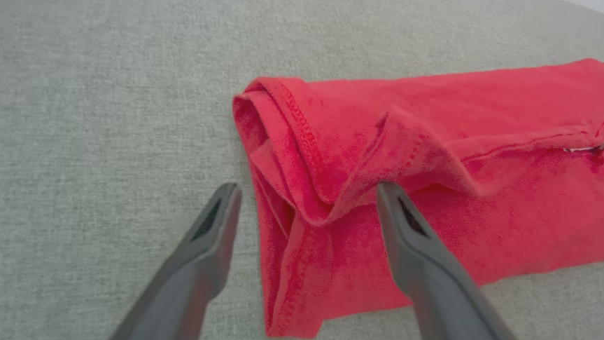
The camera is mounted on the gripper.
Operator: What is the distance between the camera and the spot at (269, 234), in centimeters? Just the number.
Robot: 14.3
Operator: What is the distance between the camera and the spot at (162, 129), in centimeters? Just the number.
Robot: 15.5
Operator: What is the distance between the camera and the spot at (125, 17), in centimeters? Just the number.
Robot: 18.2
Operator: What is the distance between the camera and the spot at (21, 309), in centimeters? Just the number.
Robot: 11.4
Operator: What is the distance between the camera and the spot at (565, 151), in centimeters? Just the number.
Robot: 21.7
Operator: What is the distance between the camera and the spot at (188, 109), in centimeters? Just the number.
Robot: 16.4
